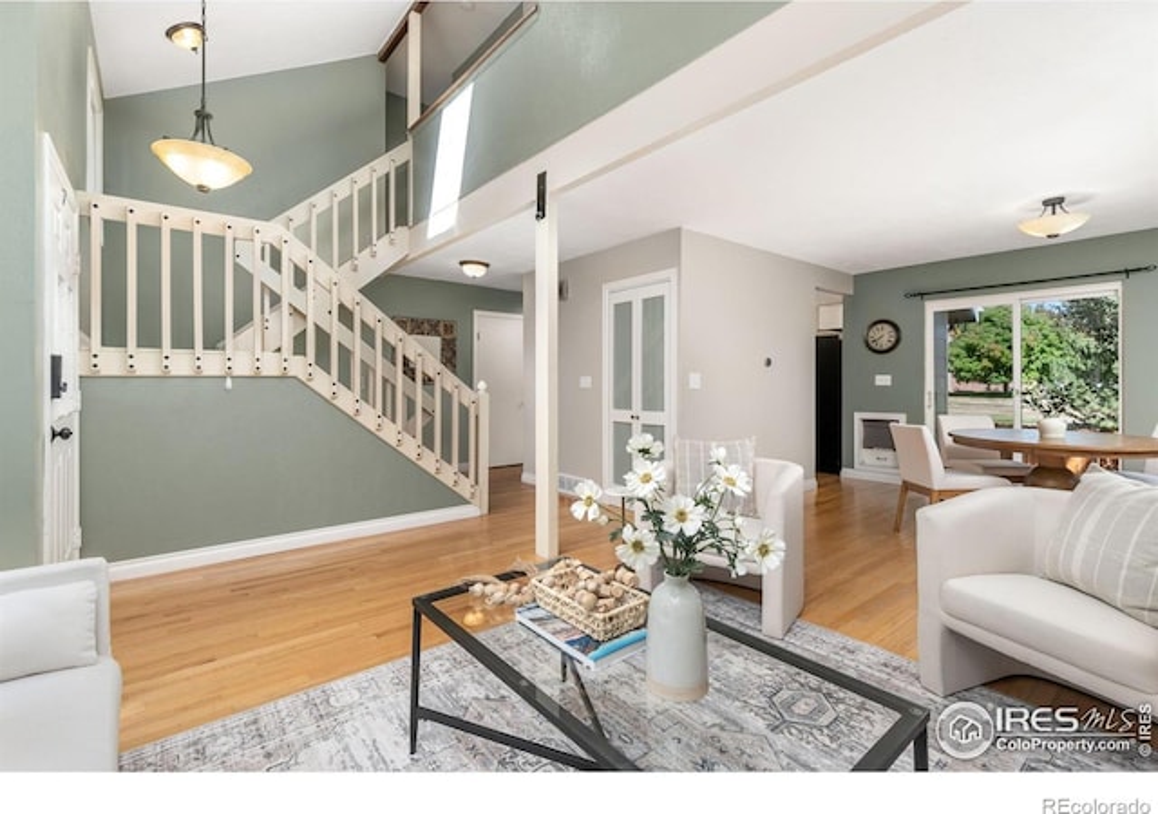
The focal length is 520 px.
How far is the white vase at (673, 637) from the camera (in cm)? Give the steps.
Endpoints: (677, 576), (676, 701)
True size ≈ 29.4 cm
Apparent size = √((677 − 676)² + (701 − 576)²) = 125 px
Distance = focal length × true size / apparent size = 520 × 29.4 / 125 = 122.3 cm
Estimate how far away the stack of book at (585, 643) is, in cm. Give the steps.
Endpoints: (515, 615), (645, 641)
True size ≈ 34.3 cm
Apparent size = √((645 − 515)² + (641 − 615)²) = 133 px
Distance = focal length × true size / apparent size = 520 × 34.3 / 133 = 134.1 cm
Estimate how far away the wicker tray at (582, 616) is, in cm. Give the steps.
Endpoints: (534, 600), (649, 604)
True size ≈ 30.7 cm
Apparent size = √((649 − 534)² + (604 − 600)²) = 115 px
Distance = focal length × true size / apparent size = 520 × 30.7 / 115 = 138.8 cm
